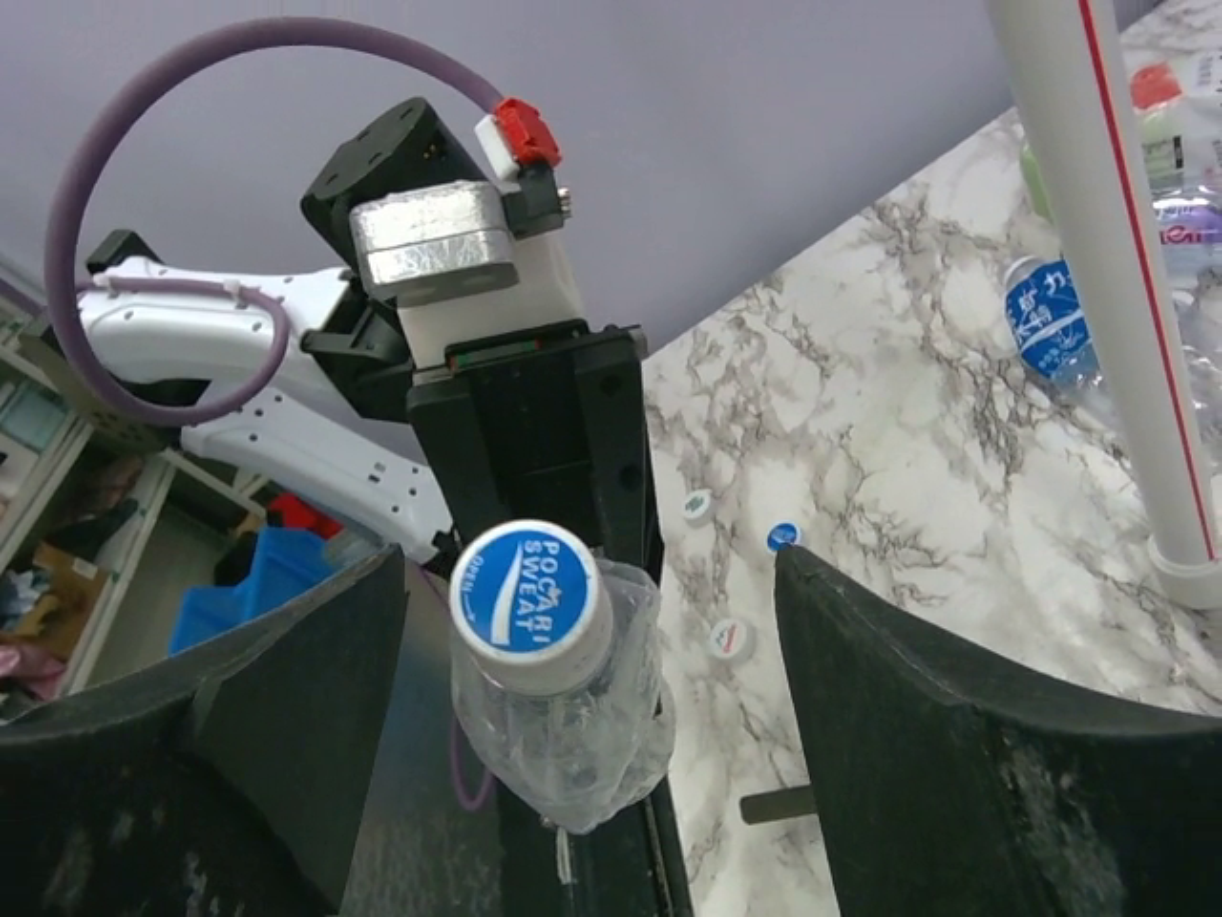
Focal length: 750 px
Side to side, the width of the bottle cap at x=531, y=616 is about 3 cm.
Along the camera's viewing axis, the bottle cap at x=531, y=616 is 14 cm out.
